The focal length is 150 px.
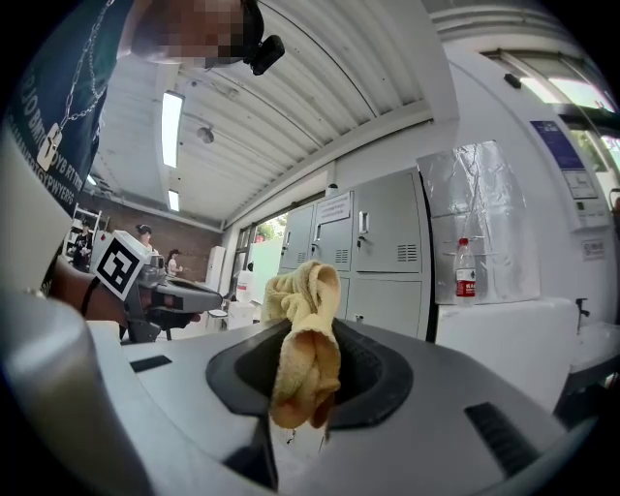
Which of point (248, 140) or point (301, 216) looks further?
point (248, 140)

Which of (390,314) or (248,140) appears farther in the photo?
(248,140)

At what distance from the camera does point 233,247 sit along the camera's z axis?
4188 millimetres

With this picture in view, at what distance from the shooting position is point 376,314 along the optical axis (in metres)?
0.51

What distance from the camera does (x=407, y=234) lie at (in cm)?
49.5

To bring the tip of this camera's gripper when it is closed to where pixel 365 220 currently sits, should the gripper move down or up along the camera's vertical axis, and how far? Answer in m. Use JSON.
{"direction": "up", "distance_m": 0.172}

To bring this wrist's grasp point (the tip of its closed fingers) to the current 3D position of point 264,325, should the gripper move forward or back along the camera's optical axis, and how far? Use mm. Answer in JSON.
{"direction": "back", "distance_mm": 18}

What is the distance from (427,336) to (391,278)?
0.826 ft

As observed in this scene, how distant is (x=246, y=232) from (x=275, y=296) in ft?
14.38

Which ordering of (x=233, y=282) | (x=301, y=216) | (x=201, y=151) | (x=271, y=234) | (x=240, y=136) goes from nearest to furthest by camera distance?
(x=301, y=216)
(x=240, y=136)
(x=201, y=151)
(x=271, y=234)
(x=233, y=282)

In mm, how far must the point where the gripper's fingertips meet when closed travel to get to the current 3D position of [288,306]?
13

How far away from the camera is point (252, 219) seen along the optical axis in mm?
3585

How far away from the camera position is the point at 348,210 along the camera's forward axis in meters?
0.73

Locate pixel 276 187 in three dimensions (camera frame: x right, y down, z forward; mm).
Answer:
(-581, -980, 2293)

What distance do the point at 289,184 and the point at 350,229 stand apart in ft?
6.01

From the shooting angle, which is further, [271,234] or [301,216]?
[271,234]

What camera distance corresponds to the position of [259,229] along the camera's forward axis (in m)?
3.58

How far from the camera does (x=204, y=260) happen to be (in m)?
4.40

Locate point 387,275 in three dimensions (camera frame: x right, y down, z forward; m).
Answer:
(0.293, 0.112, 0.517)

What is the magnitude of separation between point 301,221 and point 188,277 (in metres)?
5.14

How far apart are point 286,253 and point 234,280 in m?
3.64

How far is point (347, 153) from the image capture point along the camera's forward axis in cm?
150.4

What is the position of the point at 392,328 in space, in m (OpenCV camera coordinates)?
(0.294, 0.299, 0.448)

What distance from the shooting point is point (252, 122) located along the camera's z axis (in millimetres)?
1326

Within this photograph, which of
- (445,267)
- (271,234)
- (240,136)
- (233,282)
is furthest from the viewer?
(233,282)

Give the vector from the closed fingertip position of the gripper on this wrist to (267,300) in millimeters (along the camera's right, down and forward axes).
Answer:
(-30, -7, 11)

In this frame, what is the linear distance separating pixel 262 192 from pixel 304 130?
159.0 centimetres
